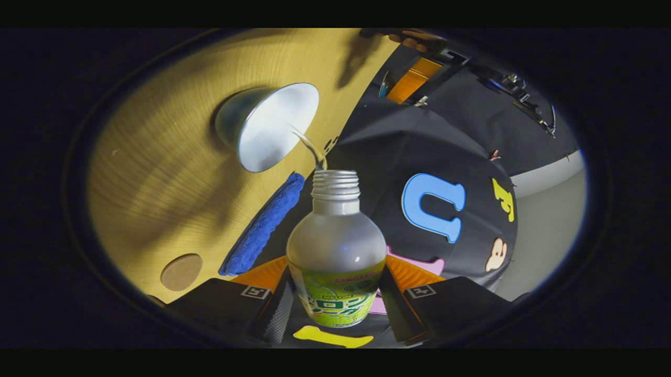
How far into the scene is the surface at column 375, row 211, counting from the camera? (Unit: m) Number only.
0.585
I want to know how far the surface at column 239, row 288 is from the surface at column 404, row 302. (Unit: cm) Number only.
8.8
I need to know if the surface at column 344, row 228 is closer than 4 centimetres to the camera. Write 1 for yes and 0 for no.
0
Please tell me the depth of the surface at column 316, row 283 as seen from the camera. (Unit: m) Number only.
0.082
